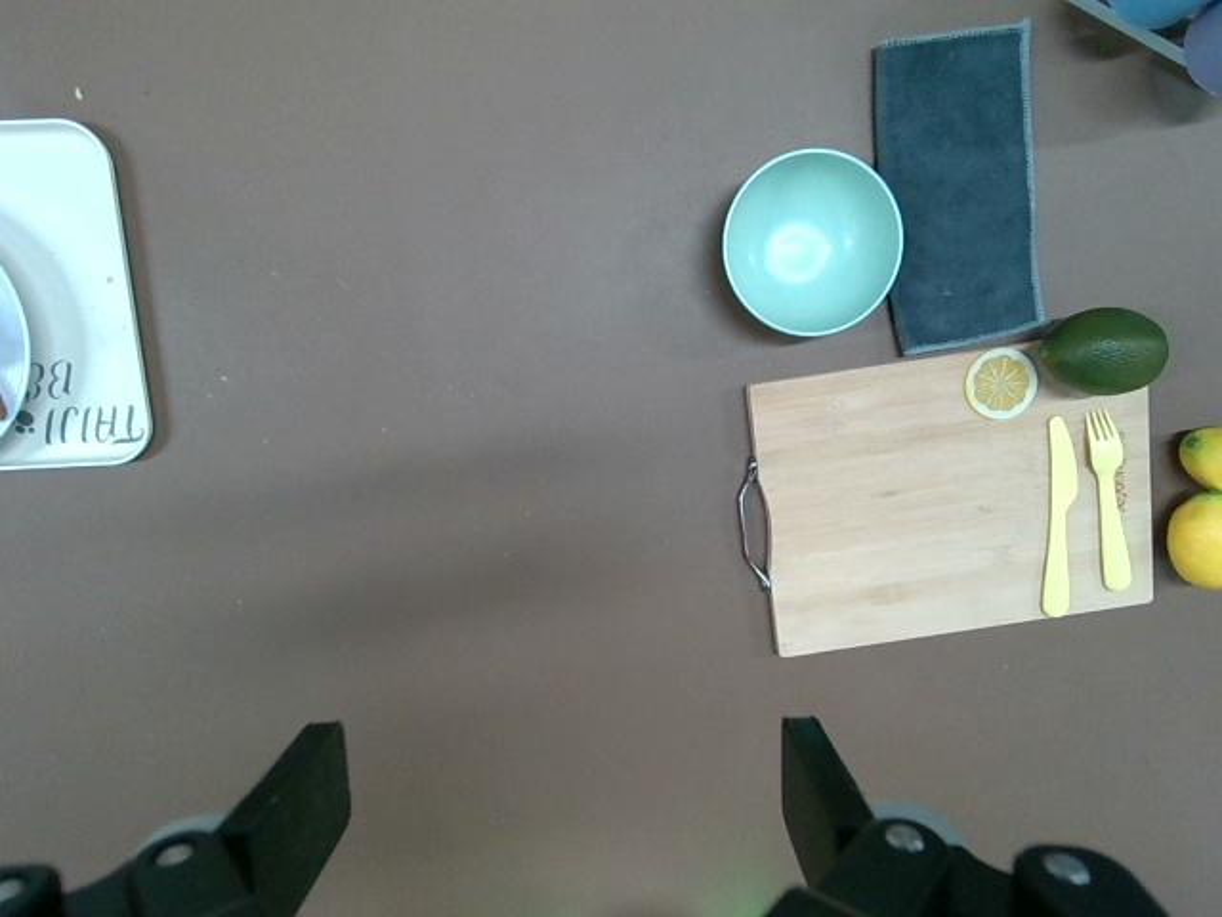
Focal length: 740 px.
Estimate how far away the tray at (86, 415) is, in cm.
57.7
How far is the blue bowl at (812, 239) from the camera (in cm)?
54.1
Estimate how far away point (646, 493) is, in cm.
61.8
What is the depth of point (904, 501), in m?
0.614
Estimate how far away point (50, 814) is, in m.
0.647
